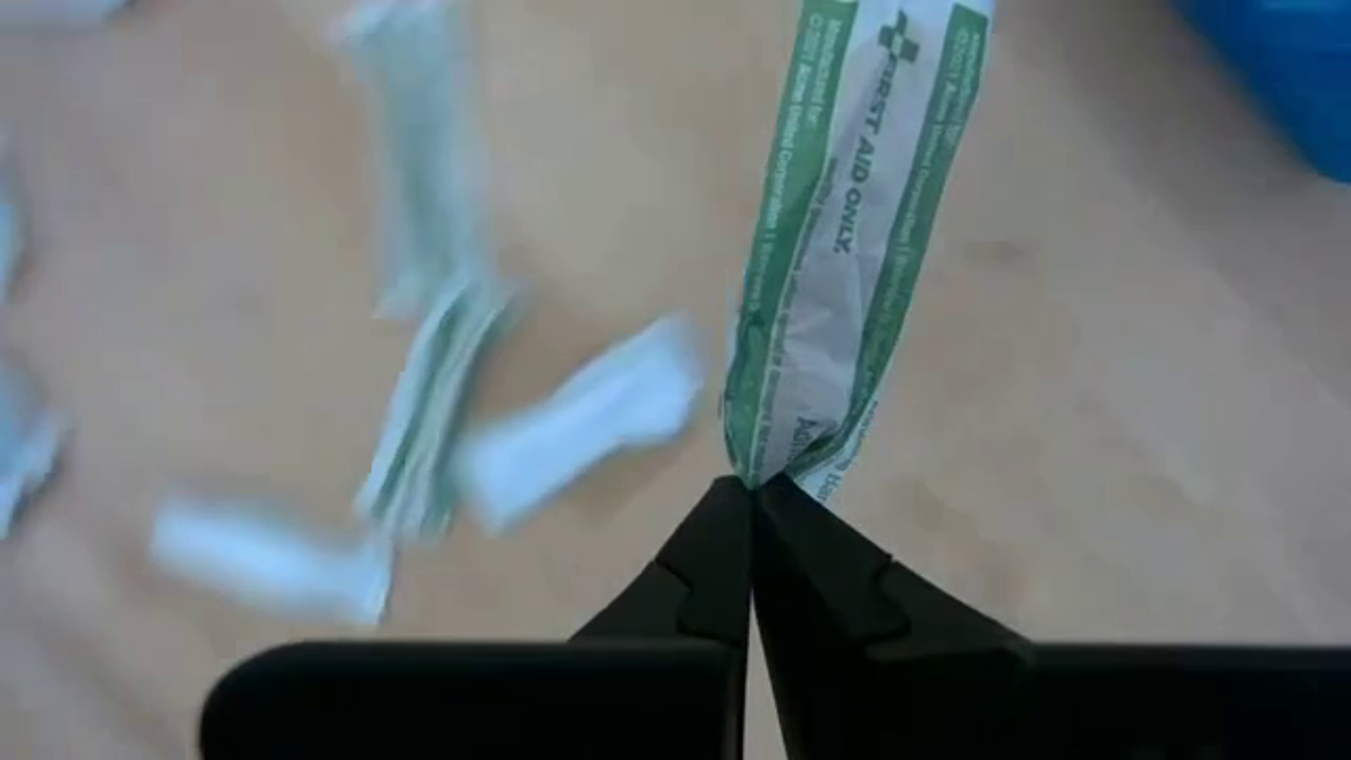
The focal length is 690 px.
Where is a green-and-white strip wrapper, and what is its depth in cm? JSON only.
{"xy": [889, 53], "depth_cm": 9.7}
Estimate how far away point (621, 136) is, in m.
0.198
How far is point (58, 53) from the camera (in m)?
0.216
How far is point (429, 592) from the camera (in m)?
0.234
